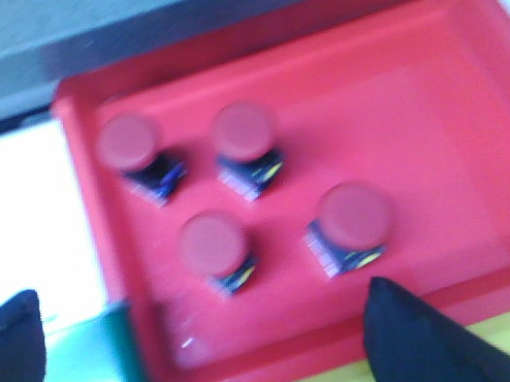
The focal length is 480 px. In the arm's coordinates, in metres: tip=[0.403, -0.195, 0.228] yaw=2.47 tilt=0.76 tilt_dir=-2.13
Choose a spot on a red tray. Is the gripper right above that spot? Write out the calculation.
Red tray: at (393, 99)
Going straight down, the gripper lands at: (245, 362)
Error right in the image ≈ 0.117 m
Error up in the image ≈ 0.179 m
Image right, in the arm's axes = (cos(yaw), sin(yaw)) = (cos(2.47), sin(2.47)) = (-0.783, 0.622)
Image up, in the arm's axes = (-sin(yaw), cos(yaw)) = (-0.622, -0.783)
Move = error right × image right + error up × image up = 0.117 × (-0.783, 0.622) + 0.179 × (-0.622, -0.783) = (-0.203, -0.067) m
Goal = tip + move = (0.403, -0.195) + (-0.203, -0.067) = (0.200, -0.262) m
Length of the move = √((-0.203)² + (-0.067)²) = 0.214 m
Lined up (within 0.02 m)? 0.214 ≥ 0.02, so no
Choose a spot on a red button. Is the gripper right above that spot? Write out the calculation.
Red button: at (212, 240)
Going straight down, the gripper lands at: (245, 362)
Error right in the image ≈ -0.011 m
Error up in the image ≈ 0.058 m
Image right, in the arm's axes = (cos(yaw), sin(yaw)) = (cos(2.47), sin(2.47)) = (-0.783, 0.622)
Image up, in the arm's axes = (-sin(yaw), cos(yaw)) = (-0.622, -0.783)
Move = error right × image right + error up × image up = -0.011 × (-0.783, 0.622) + 0.058 × (-0.622, -0.783) = (-0.027, -0.052) m
Goal = tip + move = (0.403, -0.195) + (-0.027, -0.052) = (0.376, -0.247) m
Length of the move = √((-0.027)² + (-0.052)²) = 0.059 m
Lined up (within 0.02 m)? 0.059 ≥ 0.02, so no
